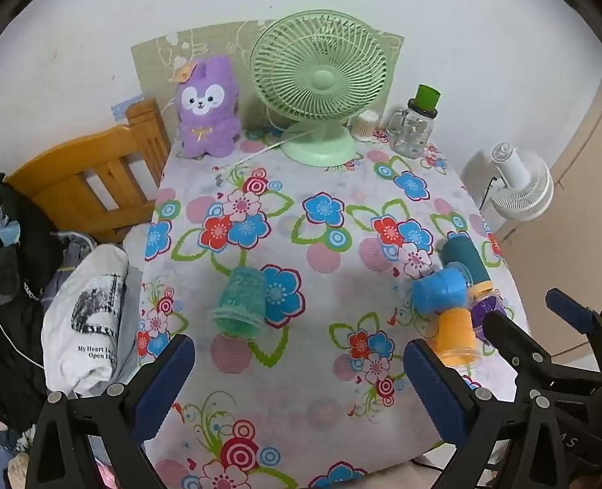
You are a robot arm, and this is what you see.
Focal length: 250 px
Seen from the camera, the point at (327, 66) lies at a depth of 0.293 m.
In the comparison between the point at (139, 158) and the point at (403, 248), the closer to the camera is the point at (403, 248).
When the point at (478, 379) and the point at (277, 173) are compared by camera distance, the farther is the point at (277, 173).
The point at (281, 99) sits 0.350 m from the camera.
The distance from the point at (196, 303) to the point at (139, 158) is 0.472 m.
